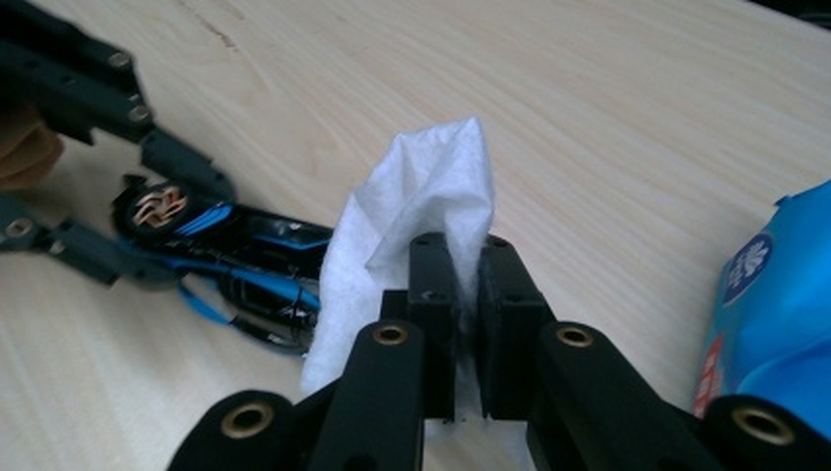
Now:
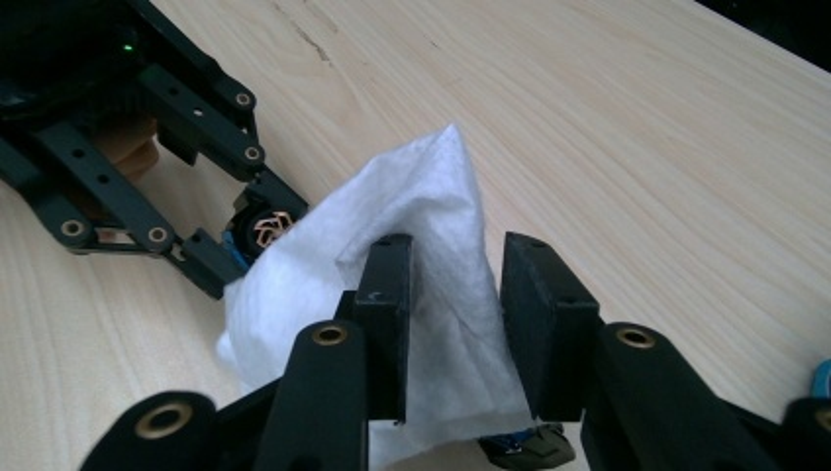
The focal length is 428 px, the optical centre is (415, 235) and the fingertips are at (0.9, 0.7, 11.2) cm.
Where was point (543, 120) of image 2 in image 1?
[450, 74]
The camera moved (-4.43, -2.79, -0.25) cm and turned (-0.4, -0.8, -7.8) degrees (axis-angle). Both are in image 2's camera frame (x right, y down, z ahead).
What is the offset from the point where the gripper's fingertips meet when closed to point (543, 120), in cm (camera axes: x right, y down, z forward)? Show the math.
In image 1: (450, 74)
Lens distortion: small
Without the rotation = (450, 74) rotated by (0.4, 0.8, 7.8) degrees = (478, 77)
Parallax in x = 478 - 543 = -65 px
Pixels from centre = 478 - 415 = 63 px
Depth = (focal length * move right - pixels from centre * move ahead) / parallax = (428 * (-4.43) - 63 * (-0.25)) / (-65) = (-1896.04 - (-15.75)) / (-65) = -1880.29 / (-65) = 28.9 cm
Right of the camera ≈ 8.8 cm
Down from the camera ≈ -7.8 cm
From the fingertips = (right, down, depth) - fingertips = (8.8, -7.8, 28.9) - (0.9, 0.7, 11.2) = (7.9, -8.5, 17.7) cm
Between the fingers? no
